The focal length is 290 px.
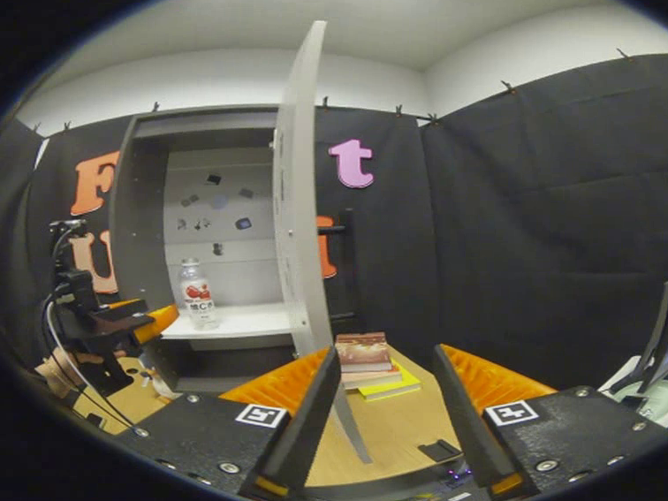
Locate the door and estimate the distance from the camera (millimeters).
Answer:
(299,209), 211 millimeters

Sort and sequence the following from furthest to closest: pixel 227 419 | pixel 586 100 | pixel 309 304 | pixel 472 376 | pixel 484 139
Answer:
pixel 484 139 → pixel 586 100 → pixel 309 304 → pixel 472 376 → pixel 227 419

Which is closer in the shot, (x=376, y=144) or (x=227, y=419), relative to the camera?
(x=227, y=419)

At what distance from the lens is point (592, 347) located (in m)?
0.61

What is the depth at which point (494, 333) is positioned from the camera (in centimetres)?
101.9

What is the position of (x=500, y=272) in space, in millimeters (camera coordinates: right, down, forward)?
(658, 106, 977)

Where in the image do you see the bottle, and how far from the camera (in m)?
(198,295), 0.698 m

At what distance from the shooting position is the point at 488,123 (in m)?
0.93

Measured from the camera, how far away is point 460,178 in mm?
1118

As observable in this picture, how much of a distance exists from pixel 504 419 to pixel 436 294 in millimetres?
1290

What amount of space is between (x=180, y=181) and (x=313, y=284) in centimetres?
80.1

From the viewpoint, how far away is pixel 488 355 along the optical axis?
3.433ft

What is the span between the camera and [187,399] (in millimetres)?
78

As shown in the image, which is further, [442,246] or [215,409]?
[442,246]

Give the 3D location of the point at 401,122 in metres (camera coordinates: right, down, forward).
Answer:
(0.302, -0.697, 1.190)

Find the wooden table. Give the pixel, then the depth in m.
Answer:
[398,439], 0.508 m

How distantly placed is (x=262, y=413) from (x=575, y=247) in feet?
3.30

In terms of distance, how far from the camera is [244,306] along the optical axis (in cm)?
87.9

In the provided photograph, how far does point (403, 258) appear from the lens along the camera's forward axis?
1.20m

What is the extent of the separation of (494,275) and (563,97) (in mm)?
850
